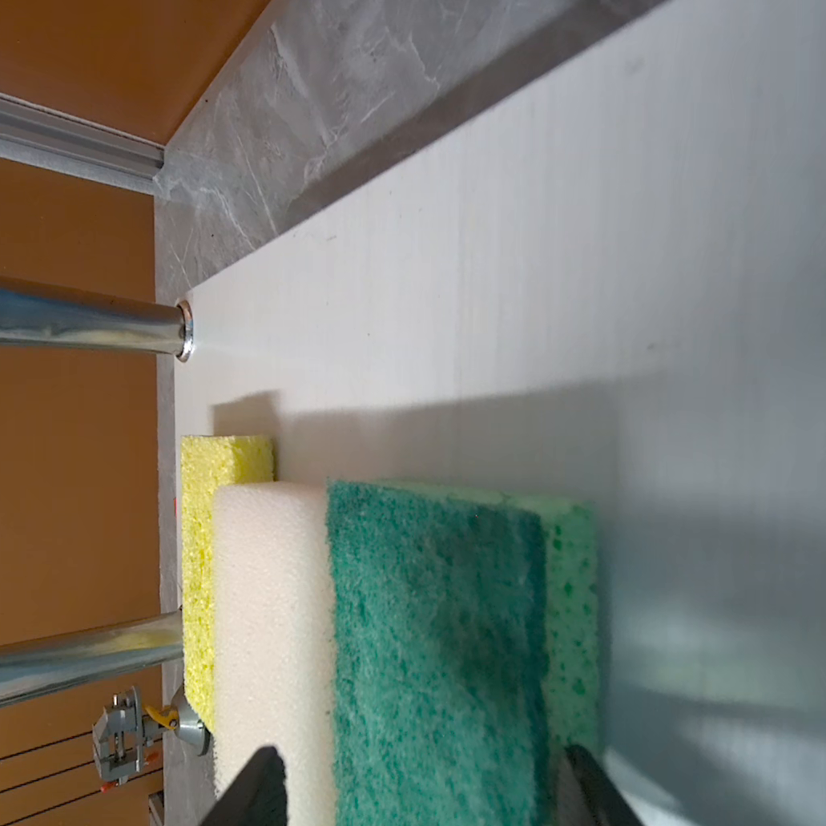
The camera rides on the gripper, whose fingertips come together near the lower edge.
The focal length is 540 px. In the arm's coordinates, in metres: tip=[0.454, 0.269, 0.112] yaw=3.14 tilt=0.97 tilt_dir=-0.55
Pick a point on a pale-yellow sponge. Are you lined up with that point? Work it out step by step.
Pale-yellow sponge: pixel (220, 462)
Spot straight below the gripper: (475, 753)
Error right in the image: about -0.143 m
Error up in the image: about 0.051 m
Image right, in the arm's axes = (cos(yaw), sin(yaw)) = (cos(3.14), sin(3.14)) = (-1.000, 0.002)
Image up, in the arm's axes = (-sin(yaw), cos(yaw)) = (-0.002, -1.000)
Move = error right * image right + error up * image up = -0.143 * (-1.000, 0.002) + 0.051 * (-0.002, -1.000) = (0.143, -0.051) m
New position = tip + move = (0.454, 0.269) + (0.143, -0.051) = (0.597, 0.218) m
Distance to move = sqrt(0.143^2 + (-0.051)^2) = 0.152 m
Lined up (within 0.02 m)? 0.152 >= 0.02, so no
